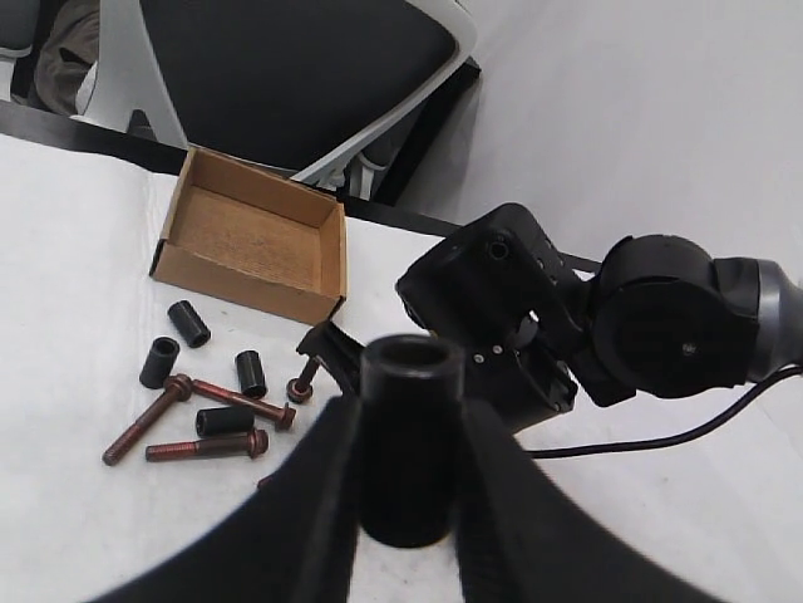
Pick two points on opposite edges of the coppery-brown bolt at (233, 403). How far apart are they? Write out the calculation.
Real size ≈ 6.9 cm
Opposite edges: (195, 392), (293, 420)
Size in pixels = √((293 − 195)² + (420 − 392)²) = 102 px
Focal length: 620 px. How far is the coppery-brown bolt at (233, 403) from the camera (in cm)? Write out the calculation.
Distance = focal length × real size / size in pixels = 620 × 6.9 / 102 = 41.9 cm
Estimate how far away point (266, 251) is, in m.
0.580
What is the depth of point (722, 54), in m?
0.932
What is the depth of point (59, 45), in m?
1.057
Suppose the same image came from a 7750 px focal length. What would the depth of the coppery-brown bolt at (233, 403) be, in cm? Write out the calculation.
Distance = focal length × real size / size in pixels = 7750 × 6.9 / 102 = 524.3 cm
